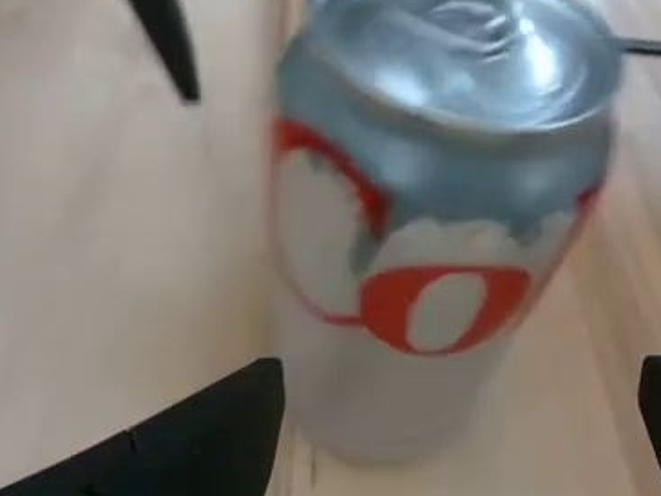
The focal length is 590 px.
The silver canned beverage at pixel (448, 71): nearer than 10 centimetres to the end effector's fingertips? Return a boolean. true
